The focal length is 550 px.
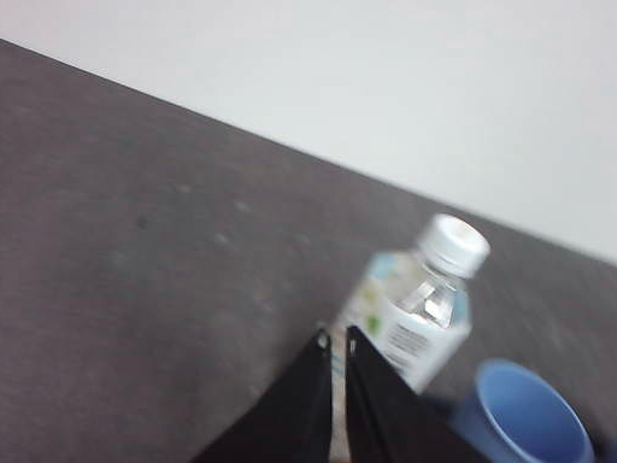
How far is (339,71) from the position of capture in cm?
70.2

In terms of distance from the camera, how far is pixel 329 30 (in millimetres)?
671

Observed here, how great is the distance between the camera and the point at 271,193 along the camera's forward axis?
655 mm

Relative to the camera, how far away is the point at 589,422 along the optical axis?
0.56 m

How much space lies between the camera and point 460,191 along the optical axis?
0.82 m

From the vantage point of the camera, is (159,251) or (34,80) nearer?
(159,251)

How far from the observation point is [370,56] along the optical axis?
2.266 feet

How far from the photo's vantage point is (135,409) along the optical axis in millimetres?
371

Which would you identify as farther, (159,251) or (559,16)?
(559,16)

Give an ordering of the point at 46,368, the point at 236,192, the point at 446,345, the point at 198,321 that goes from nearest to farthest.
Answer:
the point at 446,345
the point at 46,368
the point at 198,321
the point at 236,192

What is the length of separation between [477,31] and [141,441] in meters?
0.59

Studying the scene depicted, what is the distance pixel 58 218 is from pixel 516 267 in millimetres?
588

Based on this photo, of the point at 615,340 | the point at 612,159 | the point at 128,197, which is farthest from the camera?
the point at 612,159

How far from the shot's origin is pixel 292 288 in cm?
53.1

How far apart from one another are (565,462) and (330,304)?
0.25 meters

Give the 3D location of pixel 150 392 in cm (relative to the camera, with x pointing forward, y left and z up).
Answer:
(38.5, 10.7, -10.9)

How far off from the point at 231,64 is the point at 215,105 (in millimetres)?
61

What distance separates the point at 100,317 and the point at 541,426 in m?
0.33

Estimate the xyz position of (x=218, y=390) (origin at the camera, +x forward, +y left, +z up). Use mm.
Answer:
(408, 65, -115)

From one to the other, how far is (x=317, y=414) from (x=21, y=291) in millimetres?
376

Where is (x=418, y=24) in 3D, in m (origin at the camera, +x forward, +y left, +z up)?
(0.668, -0.137, 0.258)

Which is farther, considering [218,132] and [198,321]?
[218,132]

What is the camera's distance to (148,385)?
0.39 metres
